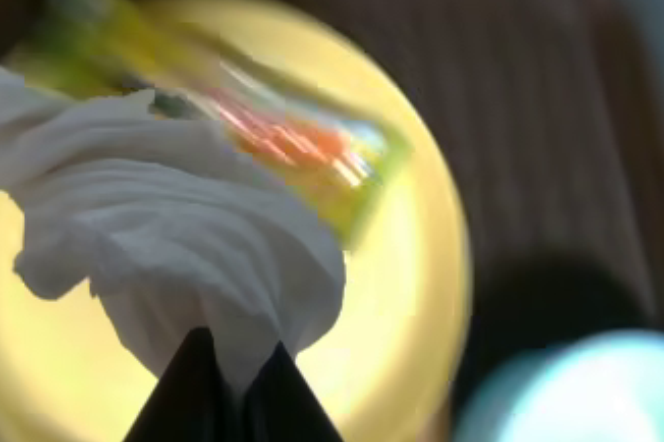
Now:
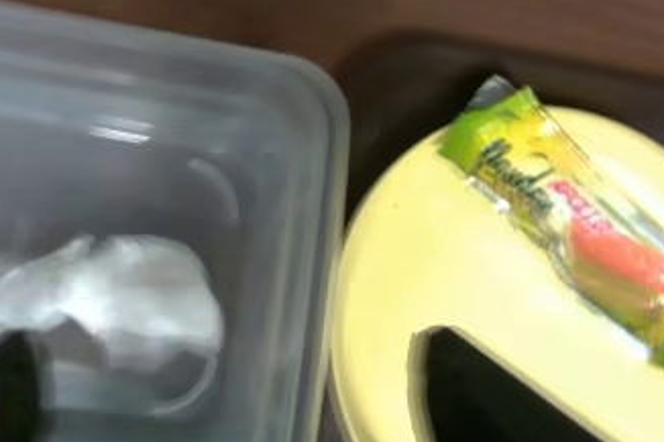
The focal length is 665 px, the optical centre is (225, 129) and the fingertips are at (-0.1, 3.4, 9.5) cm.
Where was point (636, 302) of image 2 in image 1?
[313, 189]
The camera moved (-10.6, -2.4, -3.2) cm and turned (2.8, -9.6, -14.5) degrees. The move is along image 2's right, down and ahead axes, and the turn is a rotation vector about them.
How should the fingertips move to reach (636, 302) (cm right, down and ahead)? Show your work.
In image 1: (313, 189)
Lens distortion: small
Without the rotation = (313, 189) rotated by (-2.8, 9.6, 14.5) degrees = (407, 260)
Disparity in x = 407 − 636 = -229 px
Pixels from centre = 407 − 225 = 182 px
Depth = (focal length × move right − pixels from centre × move ahead) ÷ disparity = (665 × (-10.6) − 182 × (-3.2)) ÷ (-229) = (-7049 − (-582.4)) ÷ (-229) = -6466.6 ÷ (-229) = 28.2 cm
Right of the camera ≈ 17.6 cm
Down from the camera ≈ 7.5 cm
Offset = (right, down, depth) − fingertips = (17.6, 7.5, 28.2) − (-0.1, 3.4, 9.5) = (17.7, 4.1, 18.7) cm
Would the fingertips close on that exact spot? no
